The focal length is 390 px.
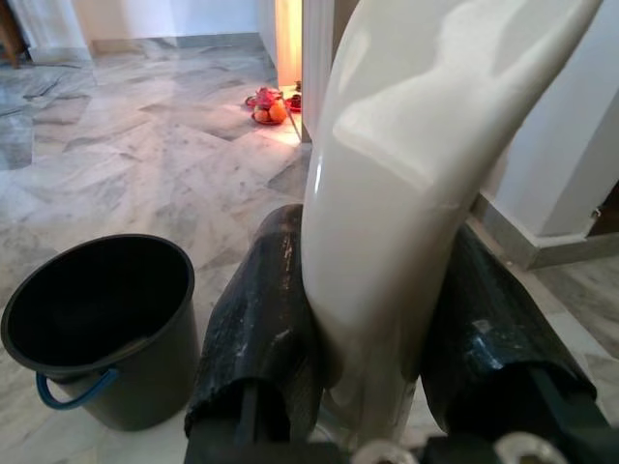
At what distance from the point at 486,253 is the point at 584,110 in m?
0.984

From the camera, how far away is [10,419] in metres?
0.768

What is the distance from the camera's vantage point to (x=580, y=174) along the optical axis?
0.885 m

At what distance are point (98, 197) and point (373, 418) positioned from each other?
1.386 metres

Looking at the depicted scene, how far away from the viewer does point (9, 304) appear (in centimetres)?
59.8

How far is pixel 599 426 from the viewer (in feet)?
0.226

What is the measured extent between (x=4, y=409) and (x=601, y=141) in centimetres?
134.9

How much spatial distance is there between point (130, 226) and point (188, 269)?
1.894 feet

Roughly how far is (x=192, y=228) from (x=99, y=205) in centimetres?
34.0

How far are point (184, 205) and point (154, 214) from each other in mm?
93

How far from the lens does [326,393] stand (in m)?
0.070

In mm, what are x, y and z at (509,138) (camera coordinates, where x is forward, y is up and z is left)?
(67, 15, -34)

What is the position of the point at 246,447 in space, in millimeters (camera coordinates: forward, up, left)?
(65, -37, 11)

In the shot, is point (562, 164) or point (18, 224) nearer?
point (562, 164)

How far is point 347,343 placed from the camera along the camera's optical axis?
59 mm

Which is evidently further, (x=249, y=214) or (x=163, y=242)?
(x=249, y=214)

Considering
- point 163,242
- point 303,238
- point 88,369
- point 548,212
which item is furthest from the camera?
point 548,212

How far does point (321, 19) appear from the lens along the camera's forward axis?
1126 millimetres

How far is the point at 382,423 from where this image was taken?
0.077 m

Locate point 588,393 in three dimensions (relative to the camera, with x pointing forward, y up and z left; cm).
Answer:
(6.7, -2.8, -4.7)

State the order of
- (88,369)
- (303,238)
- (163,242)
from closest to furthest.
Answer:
(303,238) < (88,369) < (163,242)

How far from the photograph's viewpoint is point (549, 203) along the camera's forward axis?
3.126ft

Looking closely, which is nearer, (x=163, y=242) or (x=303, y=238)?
(x=303, y=238)
